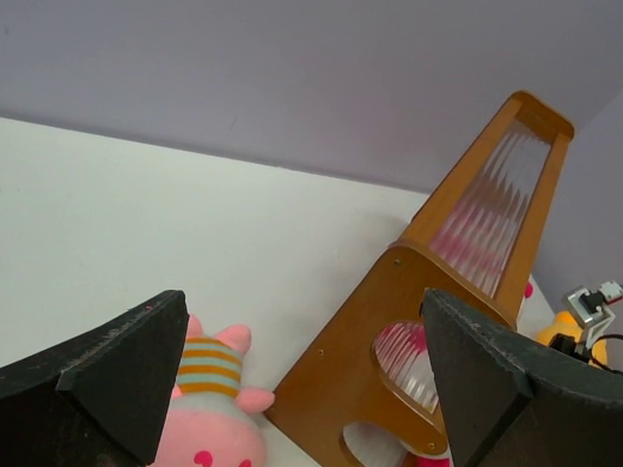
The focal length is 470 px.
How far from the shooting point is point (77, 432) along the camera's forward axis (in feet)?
0.28

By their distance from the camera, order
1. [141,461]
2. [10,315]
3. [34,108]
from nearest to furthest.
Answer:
[141,461] → [10,315] → [34,108]

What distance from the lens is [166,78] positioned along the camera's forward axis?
26.39 inches

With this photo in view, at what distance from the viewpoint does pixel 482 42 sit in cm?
73.5

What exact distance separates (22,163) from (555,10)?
80.1 centimetres

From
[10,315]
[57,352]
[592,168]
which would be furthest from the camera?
[592,168]

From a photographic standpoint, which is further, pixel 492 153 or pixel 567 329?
pixel 567 329

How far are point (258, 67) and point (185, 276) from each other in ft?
1.05

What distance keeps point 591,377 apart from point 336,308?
1.964 feet

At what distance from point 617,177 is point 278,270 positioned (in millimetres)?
665

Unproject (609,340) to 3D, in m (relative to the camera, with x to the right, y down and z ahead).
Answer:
(0.542, 0.195, 0.825)

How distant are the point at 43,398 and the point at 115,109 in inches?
27.15

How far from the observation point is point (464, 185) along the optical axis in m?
0.44

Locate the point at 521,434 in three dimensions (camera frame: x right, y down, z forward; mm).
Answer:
(37, 35, 80)

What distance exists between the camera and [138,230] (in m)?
0.62

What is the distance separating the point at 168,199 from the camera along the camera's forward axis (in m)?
0.67

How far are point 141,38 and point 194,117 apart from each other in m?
0.14

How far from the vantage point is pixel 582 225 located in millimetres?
904

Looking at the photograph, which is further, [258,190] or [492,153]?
[258,190]

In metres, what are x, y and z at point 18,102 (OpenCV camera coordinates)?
(-0.400, -0.179, 0.648)

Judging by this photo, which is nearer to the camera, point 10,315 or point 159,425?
point 159,425

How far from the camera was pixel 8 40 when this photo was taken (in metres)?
0.59

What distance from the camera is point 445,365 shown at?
130mm
